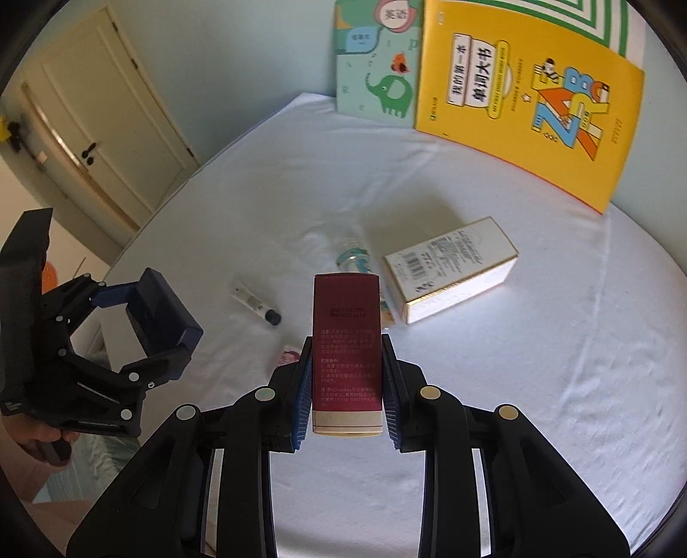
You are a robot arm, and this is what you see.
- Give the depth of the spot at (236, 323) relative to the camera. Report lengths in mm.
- The spot at (236, 323) is at a depth of 264 mm.
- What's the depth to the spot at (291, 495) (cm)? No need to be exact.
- The spot at (291, 495) lies at roughly 17 cm from the camera.
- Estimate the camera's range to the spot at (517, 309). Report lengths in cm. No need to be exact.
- The z-distance from the camera to the spot at (517, 309) is 21 cm.
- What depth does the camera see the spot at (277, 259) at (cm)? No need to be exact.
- The z-distance from the camera to the spot at (277, 259) is 29 cm.
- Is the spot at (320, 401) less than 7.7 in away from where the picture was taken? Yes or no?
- yes
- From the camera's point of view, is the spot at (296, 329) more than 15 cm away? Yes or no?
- yes
